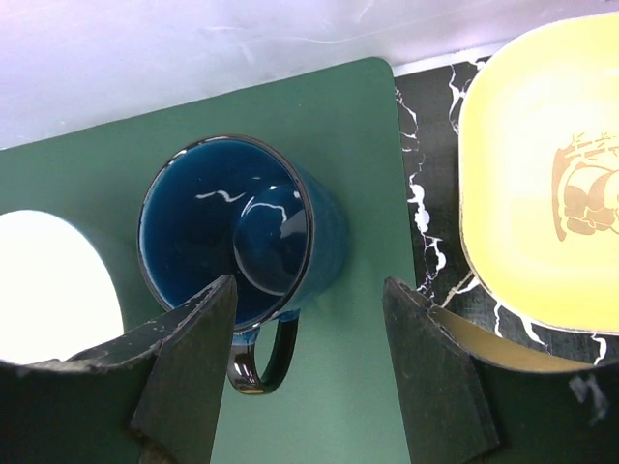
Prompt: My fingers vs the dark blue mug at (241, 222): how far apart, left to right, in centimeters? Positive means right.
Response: -4.4

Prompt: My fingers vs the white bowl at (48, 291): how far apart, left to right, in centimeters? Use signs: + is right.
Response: -18.3

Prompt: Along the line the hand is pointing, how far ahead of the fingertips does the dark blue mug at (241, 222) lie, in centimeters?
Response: 8.1

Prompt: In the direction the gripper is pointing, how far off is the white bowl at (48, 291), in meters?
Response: 0.058

